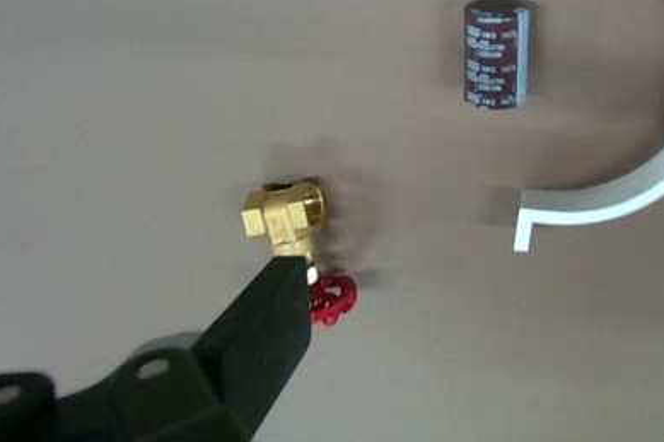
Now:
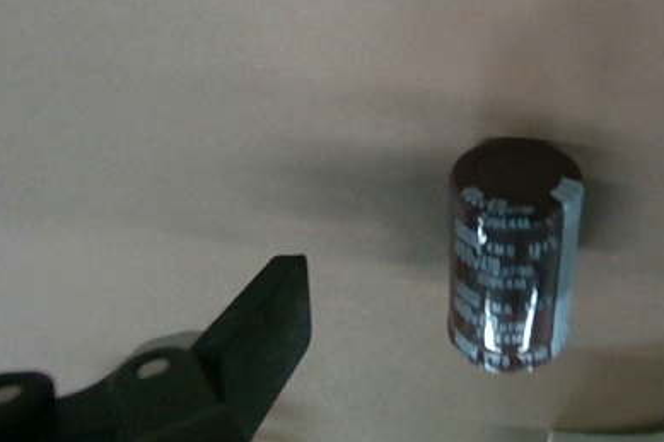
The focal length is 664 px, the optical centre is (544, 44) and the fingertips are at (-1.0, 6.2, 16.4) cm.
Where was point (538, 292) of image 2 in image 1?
[508, 61]
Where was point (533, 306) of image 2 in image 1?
[505, 69]
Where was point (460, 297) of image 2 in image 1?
[469, 69]
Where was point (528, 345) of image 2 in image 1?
[504, 93]
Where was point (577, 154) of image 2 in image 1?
[526, 1]
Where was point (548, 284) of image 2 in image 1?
[512, 57]
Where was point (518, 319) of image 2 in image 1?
[498, 76]
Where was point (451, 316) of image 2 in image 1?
[465, 85]
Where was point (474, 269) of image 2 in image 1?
[476, 49]
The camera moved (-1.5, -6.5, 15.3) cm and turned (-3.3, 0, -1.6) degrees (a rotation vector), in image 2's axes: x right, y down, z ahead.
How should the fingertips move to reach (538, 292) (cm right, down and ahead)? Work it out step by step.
Same point in image 1: (508, 61)
Lens distortion: small
With the camera's turn undone = (508, 61) rotated by (3.3, 0, 1.6) degrees = (508, 22)
Shift in y = 22 - 292 = -270 px
Pixels from centre = 22 - 44 = -22 px
Depth = (focal length * move down - pixels from centre * move ahead) / shift = (664 * (-6.5) - (-22) * 15.3) / (-270) = (-4316 - (-336.6)) / (-270) = -3979.4 / (-270) = 14.7 cm
Right of the camera = (x - centre x) * depth / focal length = (538 - 544) * 14.7 / 664 = -0.1 cm
Down from the camera = (y - centre y) * depth / focal length = (292 - 44) * 14.7 / 664 = 5.5 cm
From the fingertips = (right, down, depth) - fingertips = (-0.1, 5.5, 14.7) - (-1.0, 6.2, 16.4) = (0.9, -0.7, -1.7) cm
Between the fingers? yes
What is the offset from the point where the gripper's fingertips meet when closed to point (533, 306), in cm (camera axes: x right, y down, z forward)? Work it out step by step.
Same point in image 1: (505, 69)
Lens distortion: small
With the camera's turn undone = (505, 69) rotated by (3.3, 0, 1.6) degrees = (505, 30)
Shift in y = 30 - 306 = -276 px
Pixels from centre = 30 - 44 = -14 px
Depth = (focal length * move down - pixels from centre * move ahead) / shift = (664 * (-6.5) - (-14) * 15.3) / (-276) = (-4316 - (-214.2)) / (-276) = -4101.8 / (-276) = 14.9 cm
Right of the camera = (x - centre x) * depth / focal length = (533 - 544) * 14.9 / 664 = -0.2 cm
Down from the camera = (y - centre y) * depth / focal length = (306 - 44) * 14.9 / 664 = 5.9 cm
From the fingertips = (right, down, depth) - fingertips = (-0.2, 5.9, 14.9) - (-1.0, 6.2, 16.4) = (0.8, -0.3, -1.5) cm
Between the fingers? yes
